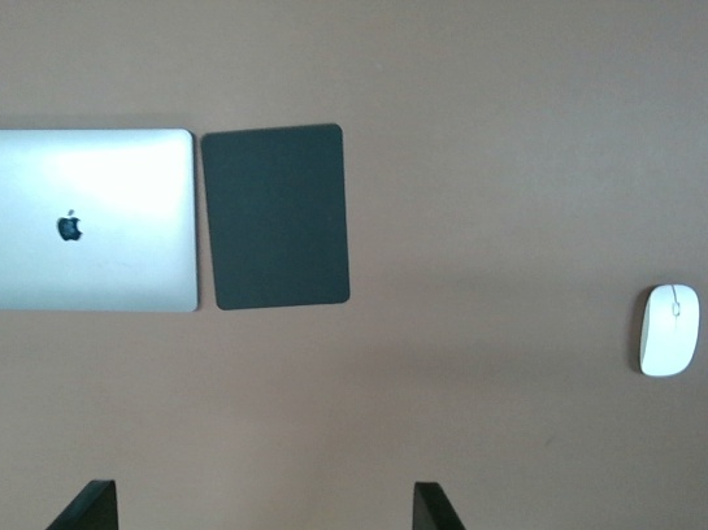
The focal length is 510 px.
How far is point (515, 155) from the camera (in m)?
0.572
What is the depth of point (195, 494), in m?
0.670
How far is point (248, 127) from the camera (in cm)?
57.3
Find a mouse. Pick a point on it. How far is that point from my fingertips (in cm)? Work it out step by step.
Where the fingertips would meet: at (264, 507), depth ≈ 16.4 cm
Mouse: at (668, 329), depth ≈ 58.8 cm
Ahead = object depth - fingertip depth = 58.8 - 16.4 = 42.4 cm
Right of the fingertips ≈ 44.9 cm
Down from the fingertips ≈ -4.8 cm
Distance = sqrt(ahead^2 + right^2 + down^2) = sqrt(42.4^2 + 44.9^2 + (-4.8)^2) = 61.9 cm
